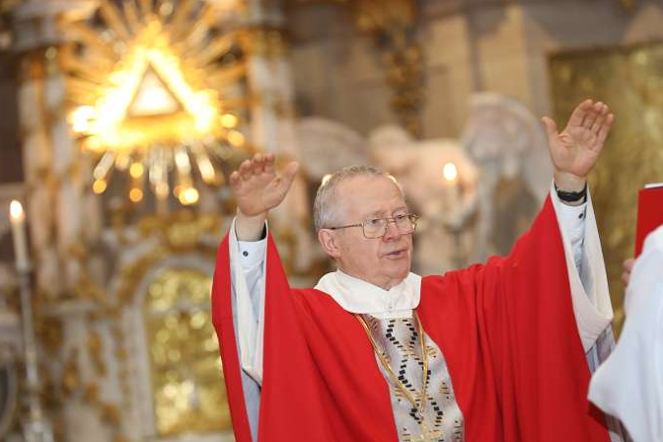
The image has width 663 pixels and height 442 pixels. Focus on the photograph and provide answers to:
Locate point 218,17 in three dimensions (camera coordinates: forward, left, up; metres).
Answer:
(19.97, 0.87, 1.58)

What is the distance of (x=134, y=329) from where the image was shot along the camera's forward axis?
19.1 meters

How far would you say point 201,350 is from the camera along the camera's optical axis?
1944cm

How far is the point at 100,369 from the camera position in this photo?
18.6 m

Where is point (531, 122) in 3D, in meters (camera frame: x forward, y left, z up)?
(18.19, -1.41, 0.69)

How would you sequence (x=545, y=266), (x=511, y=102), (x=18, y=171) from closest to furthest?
(x=545, y=266) < (x=511, y=102) < (x=18, y=171)

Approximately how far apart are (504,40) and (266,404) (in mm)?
12134

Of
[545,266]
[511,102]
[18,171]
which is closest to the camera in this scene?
[545,266]

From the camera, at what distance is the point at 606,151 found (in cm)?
2030

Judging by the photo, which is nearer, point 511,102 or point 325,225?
point 325,225

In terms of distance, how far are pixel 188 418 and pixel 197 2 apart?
3.60 metres

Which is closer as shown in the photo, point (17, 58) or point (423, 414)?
point (423, 414)

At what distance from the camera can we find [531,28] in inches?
794

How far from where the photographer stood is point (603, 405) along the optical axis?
6.72 meters

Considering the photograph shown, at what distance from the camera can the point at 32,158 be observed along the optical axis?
19390 mm

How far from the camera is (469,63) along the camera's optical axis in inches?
802

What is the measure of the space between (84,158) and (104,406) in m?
2.00

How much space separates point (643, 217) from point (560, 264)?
0.80 meters

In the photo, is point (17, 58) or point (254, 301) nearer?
point (254, 301)

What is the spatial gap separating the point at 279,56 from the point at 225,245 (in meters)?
11.5

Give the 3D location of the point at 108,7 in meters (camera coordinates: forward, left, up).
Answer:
(19.86, 1.72, 1.64)

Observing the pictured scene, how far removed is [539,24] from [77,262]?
416 cm

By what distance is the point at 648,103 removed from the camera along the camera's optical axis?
20470 mm
